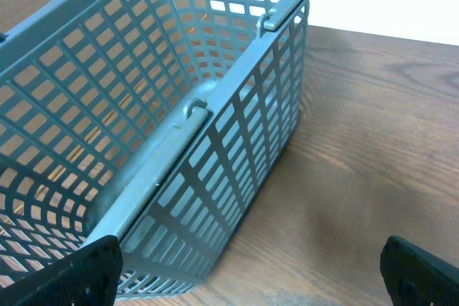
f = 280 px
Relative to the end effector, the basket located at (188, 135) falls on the left.
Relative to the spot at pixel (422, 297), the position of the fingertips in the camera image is higher.
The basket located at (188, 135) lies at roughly 16.5cm from the camera.
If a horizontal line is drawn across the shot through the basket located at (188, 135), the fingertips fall below it.
